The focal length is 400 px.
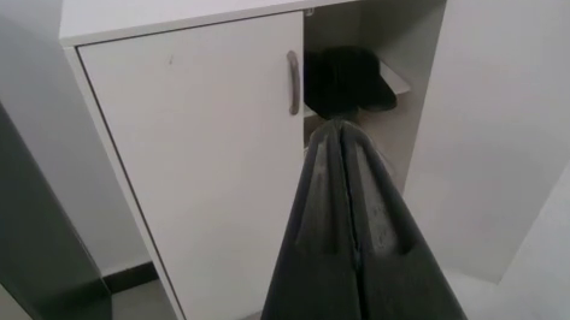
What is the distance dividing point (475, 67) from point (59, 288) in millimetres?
688

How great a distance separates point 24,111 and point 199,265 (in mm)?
350

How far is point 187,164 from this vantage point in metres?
0.467

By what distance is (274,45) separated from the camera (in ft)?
1.364

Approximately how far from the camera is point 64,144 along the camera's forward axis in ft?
2.168

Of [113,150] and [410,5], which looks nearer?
[113,150]

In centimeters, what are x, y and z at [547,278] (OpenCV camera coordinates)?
(60.3, 27.3, 86.7)

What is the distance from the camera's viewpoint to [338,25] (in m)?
0.688

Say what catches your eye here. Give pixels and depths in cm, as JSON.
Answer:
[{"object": "handle", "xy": [295, 83], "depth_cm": 44.9}]

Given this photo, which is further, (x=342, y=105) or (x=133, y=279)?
(x=133, y=279)

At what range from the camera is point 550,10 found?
17.34 inches

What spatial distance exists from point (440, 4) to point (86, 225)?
72.2 cm

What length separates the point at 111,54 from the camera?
36.7cm

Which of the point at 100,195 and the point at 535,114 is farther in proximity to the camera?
the point at 100,195

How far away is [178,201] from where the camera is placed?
1.630ft

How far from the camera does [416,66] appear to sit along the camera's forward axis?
0.580 metres

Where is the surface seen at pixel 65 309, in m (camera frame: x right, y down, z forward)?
(-0.335, 0.230, 0.623)

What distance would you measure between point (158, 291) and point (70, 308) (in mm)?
268
